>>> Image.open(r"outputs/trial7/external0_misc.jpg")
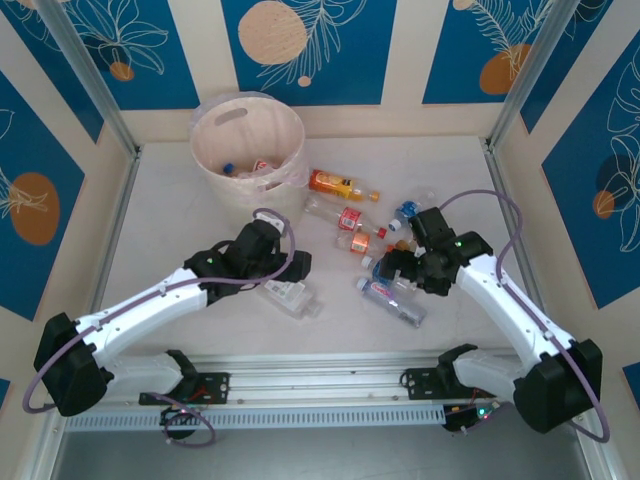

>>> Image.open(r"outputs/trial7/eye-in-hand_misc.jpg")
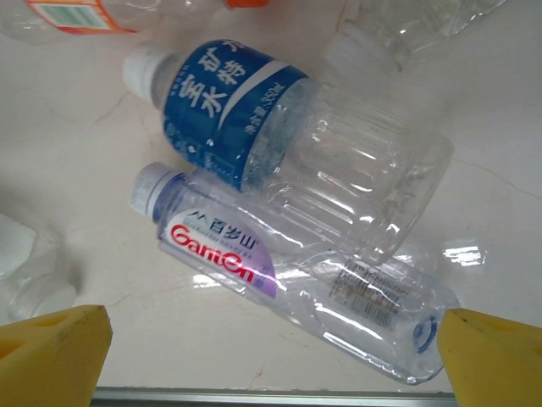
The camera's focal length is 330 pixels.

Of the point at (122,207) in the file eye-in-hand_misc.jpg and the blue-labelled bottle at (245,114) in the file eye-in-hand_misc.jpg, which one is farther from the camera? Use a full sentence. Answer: Given the blue-labelled bottle at (245,114) in the file eye-in-hand_misc.jpg and the point at (122,207) in the file eye-in-hand_misc.jpg, the farther one from the lens is the point at (122,207) in the file eye-in-hand_misc.jpg.
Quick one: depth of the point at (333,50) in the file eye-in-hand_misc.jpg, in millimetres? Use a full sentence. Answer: The point at (333,50) in the file eye-in-hand_misc.jpg has a depth from the camera of 158 mm.
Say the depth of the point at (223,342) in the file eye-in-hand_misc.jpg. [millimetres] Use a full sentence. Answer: The point at (223,342) in the file eye-in-hand_misc.jpg has a depth from the camera of 246 mm.
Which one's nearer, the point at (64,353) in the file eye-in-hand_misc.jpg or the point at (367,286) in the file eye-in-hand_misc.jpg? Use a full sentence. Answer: The point at (64,353) in the file eye-in-hand_misc.jpg and the point at (367,286) in the file eye-in-hand_misc.jpg differ in depth, and the closer of them is the point at (64,353) in the file eye-in-hand_misc.jpg.
